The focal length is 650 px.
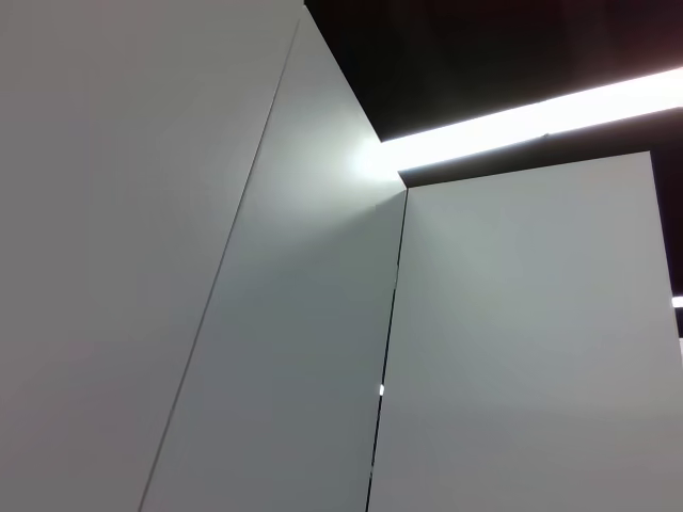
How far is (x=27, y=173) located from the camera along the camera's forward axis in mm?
487

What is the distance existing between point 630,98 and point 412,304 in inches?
78.84

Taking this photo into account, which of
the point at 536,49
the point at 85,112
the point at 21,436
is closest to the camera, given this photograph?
the point at 21,436

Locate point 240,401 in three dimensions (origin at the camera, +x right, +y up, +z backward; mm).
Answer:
(-100, -153, -698)

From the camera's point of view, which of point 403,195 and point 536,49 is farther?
point 536,49

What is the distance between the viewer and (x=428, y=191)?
1.299m

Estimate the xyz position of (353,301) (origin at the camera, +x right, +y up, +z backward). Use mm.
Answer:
(30, -66, -1008)

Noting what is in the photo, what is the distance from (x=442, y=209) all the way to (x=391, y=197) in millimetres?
104

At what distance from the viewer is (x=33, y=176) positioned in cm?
49.2

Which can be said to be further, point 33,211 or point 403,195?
point 403,195

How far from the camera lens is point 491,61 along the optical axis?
2.681 meters

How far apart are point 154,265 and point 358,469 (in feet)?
1.648

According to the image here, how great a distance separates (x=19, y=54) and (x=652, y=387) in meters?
0.807

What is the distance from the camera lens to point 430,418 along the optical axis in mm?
993

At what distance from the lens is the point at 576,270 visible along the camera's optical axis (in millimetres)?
1012

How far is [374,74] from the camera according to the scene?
9.662ft

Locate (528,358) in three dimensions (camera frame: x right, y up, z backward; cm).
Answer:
(28.6, -14.8, -96.4)

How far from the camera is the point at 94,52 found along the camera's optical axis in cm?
56.1

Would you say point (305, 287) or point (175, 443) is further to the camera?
point (305, 287)

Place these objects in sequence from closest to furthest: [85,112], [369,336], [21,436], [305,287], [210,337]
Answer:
[21,436] → [85,112] → [210,337] → [305,287] → [369,336]

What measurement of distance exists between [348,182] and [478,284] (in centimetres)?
28.1

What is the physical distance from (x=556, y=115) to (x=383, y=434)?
7.607 ft

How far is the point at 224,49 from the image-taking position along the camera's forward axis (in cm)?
74.8
